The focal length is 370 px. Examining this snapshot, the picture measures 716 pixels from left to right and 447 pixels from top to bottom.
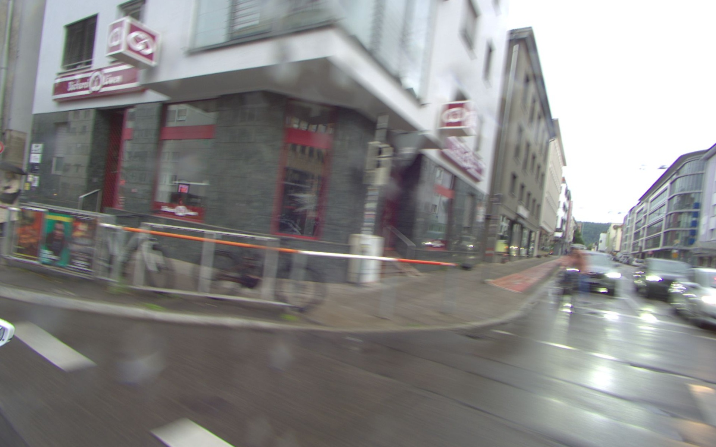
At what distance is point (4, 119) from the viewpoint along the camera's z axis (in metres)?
15.8

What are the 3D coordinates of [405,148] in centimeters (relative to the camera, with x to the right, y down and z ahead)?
(97, -175, 789)

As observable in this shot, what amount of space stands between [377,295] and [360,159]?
3047mm

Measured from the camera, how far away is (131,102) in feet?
34.3

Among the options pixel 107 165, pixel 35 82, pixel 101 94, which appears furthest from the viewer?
pixel 35 82

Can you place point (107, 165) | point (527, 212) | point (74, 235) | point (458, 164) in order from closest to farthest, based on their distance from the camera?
point (74, 235) < point (107, 165) < point (458, 164) < point (527, 212)

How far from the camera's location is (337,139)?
8.06m

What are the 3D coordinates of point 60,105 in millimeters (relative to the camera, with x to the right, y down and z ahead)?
(-10482, -4311, 12894)

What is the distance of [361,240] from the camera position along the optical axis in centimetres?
837

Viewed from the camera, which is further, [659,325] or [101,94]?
[101,94]

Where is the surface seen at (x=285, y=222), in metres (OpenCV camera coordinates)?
(-1.62, -0.22, 8.01)

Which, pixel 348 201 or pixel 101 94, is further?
pixel 101 94

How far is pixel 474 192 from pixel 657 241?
86.4 m

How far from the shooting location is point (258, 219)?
7.75 m

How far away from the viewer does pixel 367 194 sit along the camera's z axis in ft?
28.7

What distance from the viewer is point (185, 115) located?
31.6 feet

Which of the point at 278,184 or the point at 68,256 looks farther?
the point at 278,184

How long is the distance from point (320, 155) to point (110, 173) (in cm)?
710

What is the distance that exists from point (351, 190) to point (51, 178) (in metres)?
11.6

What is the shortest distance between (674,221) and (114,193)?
85254 millimetres

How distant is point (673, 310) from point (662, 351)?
6.75 meters

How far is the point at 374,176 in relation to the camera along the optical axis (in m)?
7.93

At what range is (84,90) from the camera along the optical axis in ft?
38.1
